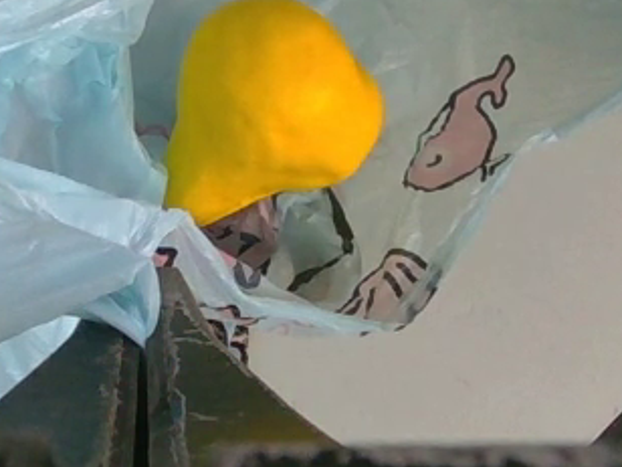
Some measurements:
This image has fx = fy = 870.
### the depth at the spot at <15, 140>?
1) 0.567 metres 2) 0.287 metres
2

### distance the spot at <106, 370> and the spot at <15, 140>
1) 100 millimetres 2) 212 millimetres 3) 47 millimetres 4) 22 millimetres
2

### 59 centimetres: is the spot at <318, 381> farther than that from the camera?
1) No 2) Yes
1

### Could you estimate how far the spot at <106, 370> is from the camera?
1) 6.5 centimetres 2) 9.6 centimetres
2

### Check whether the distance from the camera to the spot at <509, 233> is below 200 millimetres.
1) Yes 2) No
2

